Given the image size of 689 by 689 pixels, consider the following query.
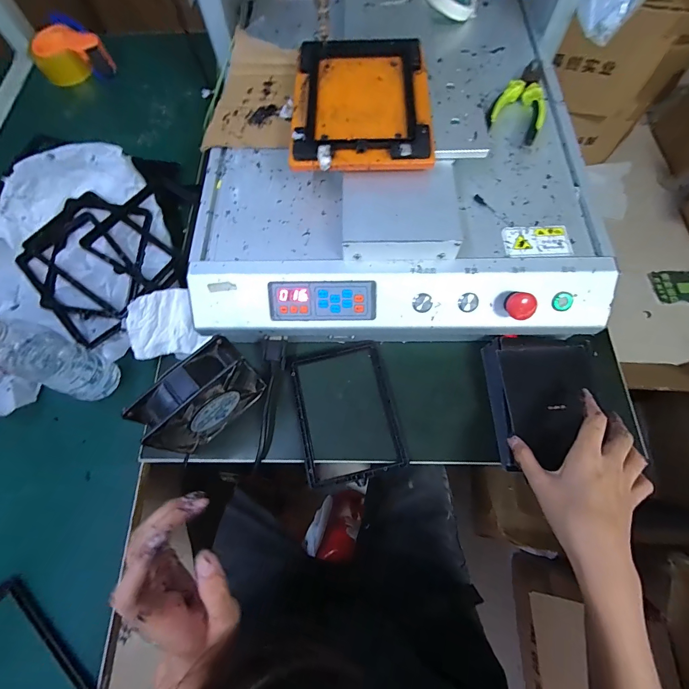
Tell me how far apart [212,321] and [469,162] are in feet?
1.17

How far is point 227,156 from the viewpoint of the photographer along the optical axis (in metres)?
0.44

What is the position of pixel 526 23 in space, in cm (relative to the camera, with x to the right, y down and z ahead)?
(27.2, -48.0, 52.5)

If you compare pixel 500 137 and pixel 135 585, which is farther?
pixel 500 137

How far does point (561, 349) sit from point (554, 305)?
7.3cm

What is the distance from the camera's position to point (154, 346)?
1.506 feet

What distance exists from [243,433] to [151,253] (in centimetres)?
29.9

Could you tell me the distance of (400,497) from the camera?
1.890ft

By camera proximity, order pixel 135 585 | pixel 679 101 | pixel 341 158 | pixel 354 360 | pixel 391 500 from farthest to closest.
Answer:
pixel 679 101 > pixel 391 500 > pixel 354 360 > pixel 341 158 > pixel 135 585

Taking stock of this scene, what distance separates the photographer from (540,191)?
0.41m

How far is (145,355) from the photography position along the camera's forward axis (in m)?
0.46

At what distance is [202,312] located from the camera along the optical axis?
392mm

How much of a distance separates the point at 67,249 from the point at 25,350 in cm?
17.5

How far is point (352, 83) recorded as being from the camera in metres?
0.41

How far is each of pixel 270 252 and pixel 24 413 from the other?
1.279ft

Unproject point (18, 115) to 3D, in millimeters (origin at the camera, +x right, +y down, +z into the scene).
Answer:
(-637, -448, 685)

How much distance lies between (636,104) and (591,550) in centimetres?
171.3

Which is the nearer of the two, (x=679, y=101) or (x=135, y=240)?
(x=135, y=240)

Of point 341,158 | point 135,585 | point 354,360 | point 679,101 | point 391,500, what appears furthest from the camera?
point 679,101

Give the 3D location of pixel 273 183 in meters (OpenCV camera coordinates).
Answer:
(-0.086, -0.194, 0.424)

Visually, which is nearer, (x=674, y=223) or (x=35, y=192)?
(x=35, y=192)

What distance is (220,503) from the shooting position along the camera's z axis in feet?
1.95

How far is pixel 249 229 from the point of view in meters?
0.40
